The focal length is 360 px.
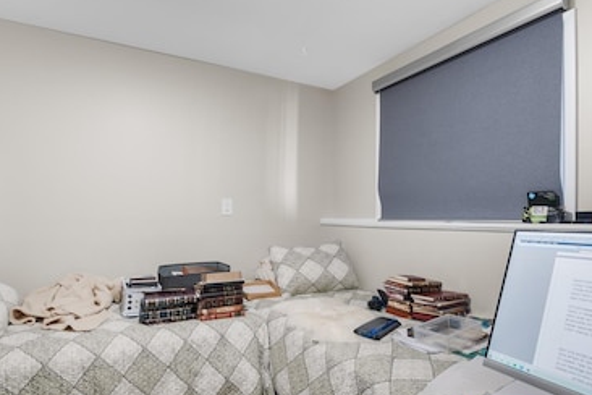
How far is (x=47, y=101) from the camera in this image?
7.30 ft

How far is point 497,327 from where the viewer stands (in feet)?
3.04

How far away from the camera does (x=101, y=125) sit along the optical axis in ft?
7.71

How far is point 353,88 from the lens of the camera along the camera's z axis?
9.85 ft

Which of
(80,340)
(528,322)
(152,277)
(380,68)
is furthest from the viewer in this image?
(380,68)

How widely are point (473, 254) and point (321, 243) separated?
1.41 metres

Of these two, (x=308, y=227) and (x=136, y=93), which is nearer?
(x=136, y=93)

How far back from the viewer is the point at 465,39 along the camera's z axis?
2013 millimetres

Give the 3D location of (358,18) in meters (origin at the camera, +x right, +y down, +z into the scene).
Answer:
(0.35, -1.01, 2.10)

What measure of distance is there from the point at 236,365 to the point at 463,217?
1487mm

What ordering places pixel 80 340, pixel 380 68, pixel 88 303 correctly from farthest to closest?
pixel 380 68
pixel 88 303
pixel 80 340

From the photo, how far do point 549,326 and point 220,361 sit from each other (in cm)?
147

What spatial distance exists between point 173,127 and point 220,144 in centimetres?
35

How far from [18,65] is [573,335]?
287 cm

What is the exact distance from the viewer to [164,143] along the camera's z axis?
2529mm

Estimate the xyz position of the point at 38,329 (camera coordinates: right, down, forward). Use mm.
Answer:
(-1235, 637, 1667)

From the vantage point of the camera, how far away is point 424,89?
2.33 m

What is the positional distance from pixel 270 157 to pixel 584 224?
2048 millimetres

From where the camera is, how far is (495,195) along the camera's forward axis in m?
1.87

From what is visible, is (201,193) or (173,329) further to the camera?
(201,193)

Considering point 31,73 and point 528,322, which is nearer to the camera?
point 528,322

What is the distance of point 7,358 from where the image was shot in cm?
140

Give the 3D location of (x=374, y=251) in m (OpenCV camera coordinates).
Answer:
(0.58, 0.41, 2.61)
